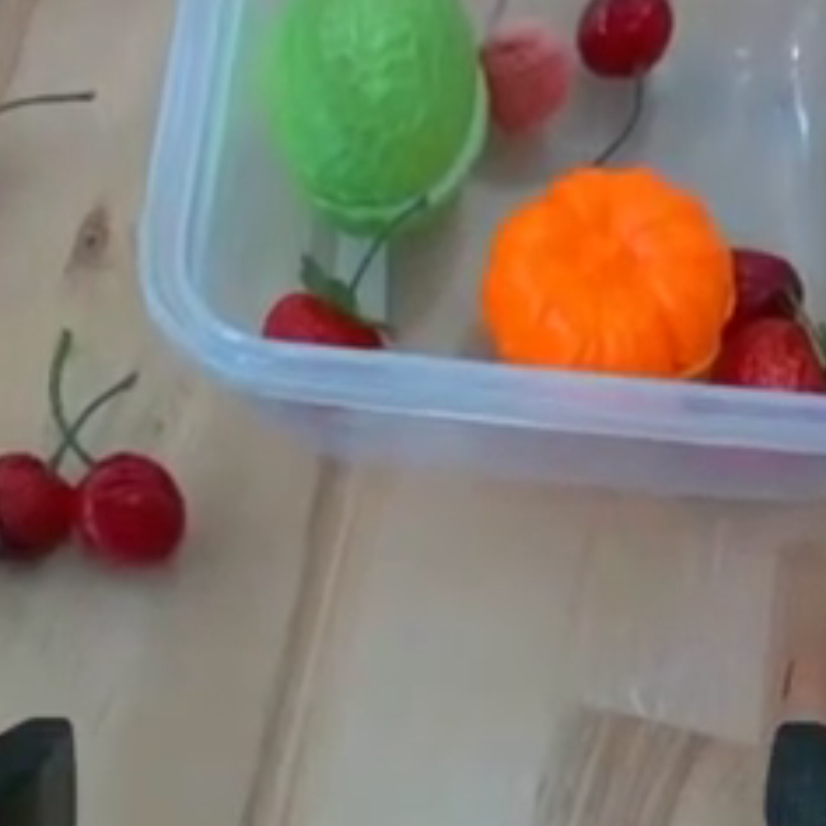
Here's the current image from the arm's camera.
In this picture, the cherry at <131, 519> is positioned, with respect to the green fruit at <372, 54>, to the left.
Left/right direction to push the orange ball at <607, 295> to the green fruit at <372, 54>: left.
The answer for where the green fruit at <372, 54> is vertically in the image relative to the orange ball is up.
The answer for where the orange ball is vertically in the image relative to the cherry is up.
